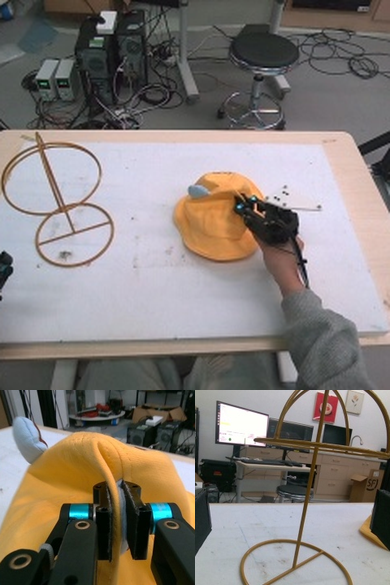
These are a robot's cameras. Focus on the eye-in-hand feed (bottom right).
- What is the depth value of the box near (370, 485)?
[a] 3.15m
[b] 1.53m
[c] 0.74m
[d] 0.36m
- [a] 3.15m
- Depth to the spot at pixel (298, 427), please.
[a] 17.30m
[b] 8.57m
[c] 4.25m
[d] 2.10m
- [d] 2.10m
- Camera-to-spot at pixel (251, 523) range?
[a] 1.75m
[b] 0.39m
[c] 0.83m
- [b] 0.39m
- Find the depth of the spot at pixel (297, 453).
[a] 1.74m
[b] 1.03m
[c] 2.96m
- [c] 2.96m
